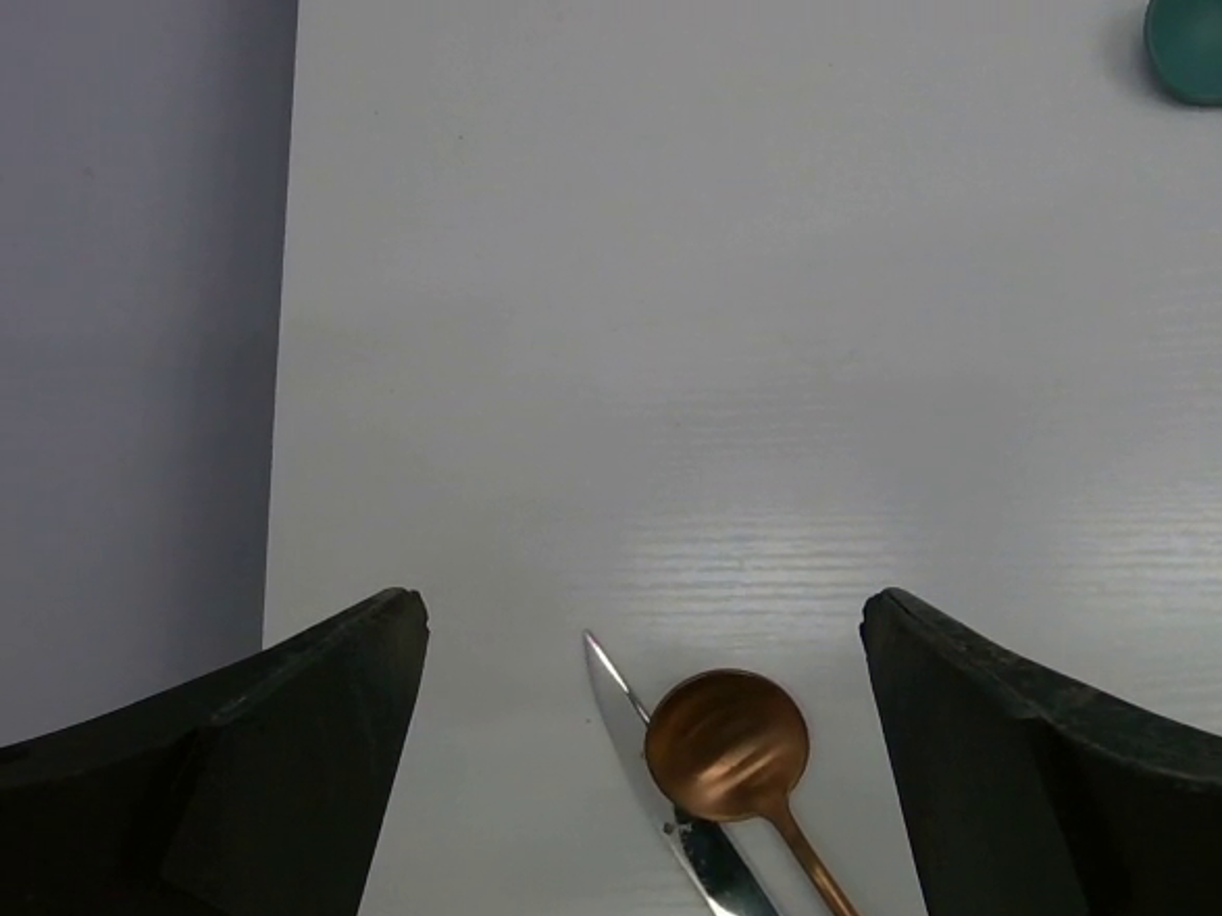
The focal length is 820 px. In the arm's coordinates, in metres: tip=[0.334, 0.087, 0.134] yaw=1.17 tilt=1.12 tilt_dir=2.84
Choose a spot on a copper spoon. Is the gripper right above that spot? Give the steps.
Copper spoon: at (725, 740)
Spot straight below the gripper: (730, 641)
Offset right in the image ≈ 0.001 m
Offset up in the image ≈ -0.030 m
Image right, in the arm's axes = (cos(yaw), sin(yaw)) = (cos(1.17), sin(1.17)) = (0.390, 0.921)
Image up, in the arm's axes = (-sin(yaw), cos(yaw)) = (-0.921, 0.390)
Move = offset right · image right + offset up · image up = 0.001 · (0.390, 0.921) + (-0.030) · (-0.921, 0.390) = (0.028, -0.011) m
New position = tip + move = (0.334, 0.087) + (0.028, -0.011) = (0.362, 0.076) m
Distance to move = √(0.028² + (-0.011)²) = 0.030 m
Lined up (within 0.02 m)? 0.030 ≥ 0.02, so no
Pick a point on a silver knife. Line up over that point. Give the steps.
Silver knife: at (719, 896)
Spot straight below the gripper: (730, 641)
Offset right in the image ≈ -0.005 m
Offset up in the image ≈ -0.078 m
Image right, in the arm's axes = (cos(yaw), sin(yaw)) = (cos(1.17), sin(1.17)) = (0.390, 0.921)
Image up, in the arm's axes = (-sin(yaw), cos(yaw)) = (-0.921, 0.390)
Move = offset right · image right + offset up · image up = -0.005 · (0.390, 0.921) + (-0.078) · (-0.921, 0.390) = (0.070, -0.035) m
New position = tip + move = (0.334, 0.087) + (0.070, -0.035) = (0.404, 0.052) m
Distance to move = √(0.070² + (-0.035)²) = 0.078 m
Lined up before the move (within 0.02 m)? 0.078 ≥ 0.02, so no
